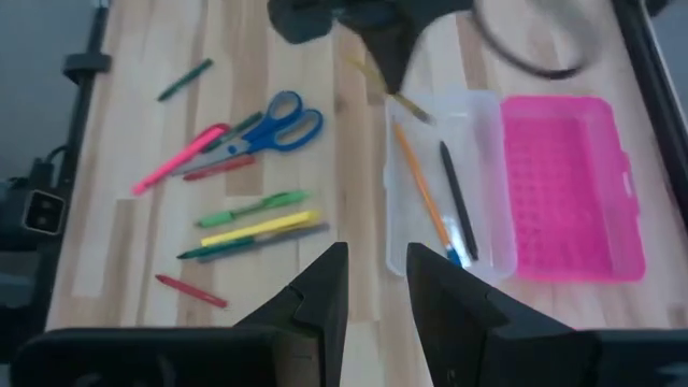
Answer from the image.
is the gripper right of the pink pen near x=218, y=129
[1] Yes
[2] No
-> 1
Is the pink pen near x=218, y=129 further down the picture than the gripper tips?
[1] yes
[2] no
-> 2
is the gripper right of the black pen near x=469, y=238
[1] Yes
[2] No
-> 2
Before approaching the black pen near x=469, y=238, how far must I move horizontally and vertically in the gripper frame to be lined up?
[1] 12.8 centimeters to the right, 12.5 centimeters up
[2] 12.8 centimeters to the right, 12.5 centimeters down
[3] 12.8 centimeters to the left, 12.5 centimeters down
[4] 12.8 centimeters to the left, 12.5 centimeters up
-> 2
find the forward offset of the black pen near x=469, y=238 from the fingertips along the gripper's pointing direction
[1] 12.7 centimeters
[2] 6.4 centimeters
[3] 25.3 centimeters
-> 3
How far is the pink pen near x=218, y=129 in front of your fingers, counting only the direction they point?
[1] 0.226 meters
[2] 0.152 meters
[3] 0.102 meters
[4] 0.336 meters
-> 4
